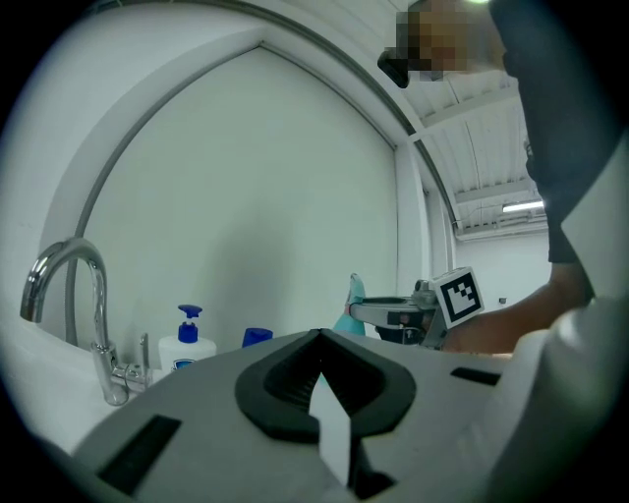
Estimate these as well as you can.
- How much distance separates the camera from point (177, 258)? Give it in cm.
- I'd say 30.4 cm.
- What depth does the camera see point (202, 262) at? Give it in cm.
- Its depth is about 34.4 cm.
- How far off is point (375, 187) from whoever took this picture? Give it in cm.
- The camera is 92.7 cm from point (375, 187).
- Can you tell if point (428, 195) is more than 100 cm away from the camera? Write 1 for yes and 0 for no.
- 1
